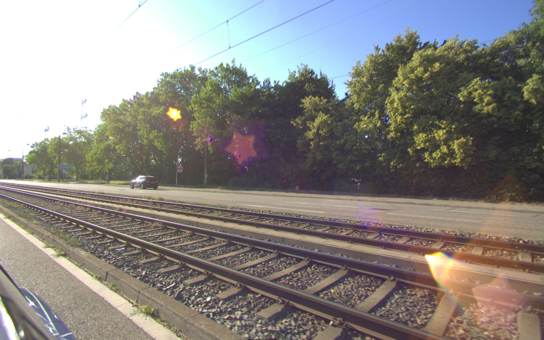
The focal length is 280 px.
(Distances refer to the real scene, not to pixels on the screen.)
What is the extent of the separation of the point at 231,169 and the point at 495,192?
2690 cm

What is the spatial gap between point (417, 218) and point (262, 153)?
19.3 meters

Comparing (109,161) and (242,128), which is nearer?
(242,128)

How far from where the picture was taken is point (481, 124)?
678 inches

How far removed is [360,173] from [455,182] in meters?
6.41

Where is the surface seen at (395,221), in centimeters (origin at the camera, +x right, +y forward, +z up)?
(426, 947, -171)

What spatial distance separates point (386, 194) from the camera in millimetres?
21756

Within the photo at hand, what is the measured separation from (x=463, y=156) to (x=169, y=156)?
3795cm

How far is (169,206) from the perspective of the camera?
1336 centimetres

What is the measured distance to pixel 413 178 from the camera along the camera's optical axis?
19.5 metres

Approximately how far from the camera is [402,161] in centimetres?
1980

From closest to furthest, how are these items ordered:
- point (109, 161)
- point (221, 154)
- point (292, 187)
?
1. point (292, 187)
2. point (221, 154)
3. point (109, 161)

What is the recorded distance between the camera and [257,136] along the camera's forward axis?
28.7 m

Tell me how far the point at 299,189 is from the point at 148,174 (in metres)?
37.6

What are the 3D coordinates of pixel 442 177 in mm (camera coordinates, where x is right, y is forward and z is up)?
(11378, 18386, -533)

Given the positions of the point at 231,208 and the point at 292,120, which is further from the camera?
the point at 292,120

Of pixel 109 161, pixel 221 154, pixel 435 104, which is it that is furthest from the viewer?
pixel 109 161

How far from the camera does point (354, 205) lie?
16496mm

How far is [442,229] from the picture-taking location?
8090mm

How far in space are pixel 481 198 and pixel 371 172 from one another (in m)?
7.15

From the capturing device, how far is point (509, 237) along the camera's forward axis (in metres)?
6.88

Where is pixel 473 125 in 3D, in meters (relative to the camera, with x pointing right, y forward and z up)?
(12.86, 17.67, 2.67)

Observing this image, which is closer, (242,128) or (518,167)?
(518,167)
